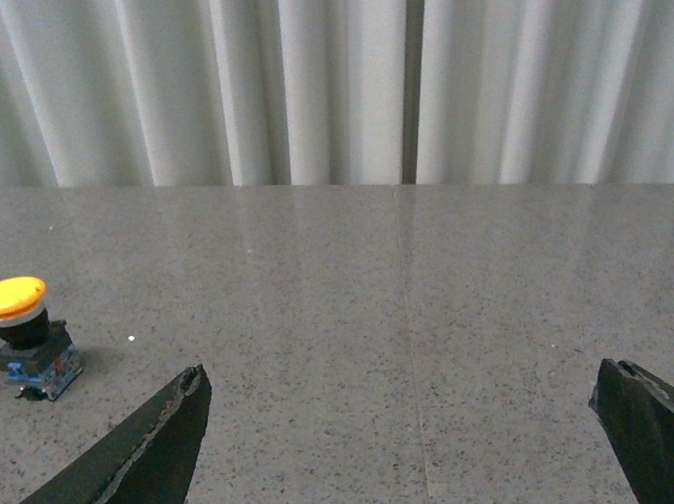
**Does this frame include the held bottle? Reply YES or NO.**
NO

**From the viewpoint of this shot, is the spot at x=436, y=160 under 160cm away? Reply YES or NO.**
YES

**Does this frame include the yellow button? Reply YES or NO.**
YES

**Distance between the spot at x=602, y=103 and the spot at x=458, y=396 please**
That's roughly 51.5cm.

